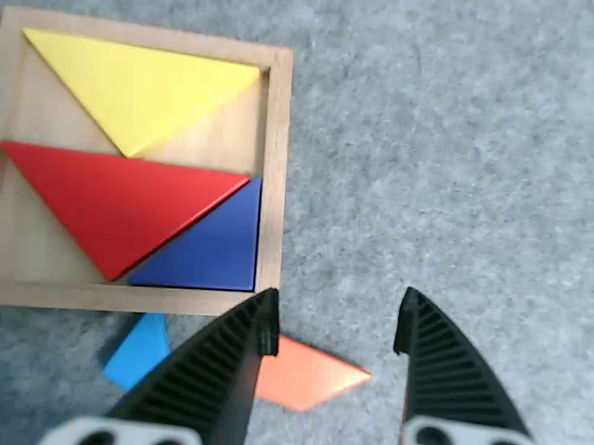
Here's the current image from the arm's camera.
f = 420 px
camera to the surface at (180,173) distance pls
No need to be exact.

0.17 meters.

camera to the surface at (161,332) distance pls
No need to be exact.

0.17 meters.

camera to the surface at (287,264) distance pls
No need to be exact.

0.19 meters.

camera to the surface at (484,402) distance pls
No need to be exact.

0.08 meters.

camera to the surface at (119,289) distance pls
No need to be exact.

0.17 meters.

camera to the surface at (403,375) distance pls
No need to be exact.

0.19 meters.

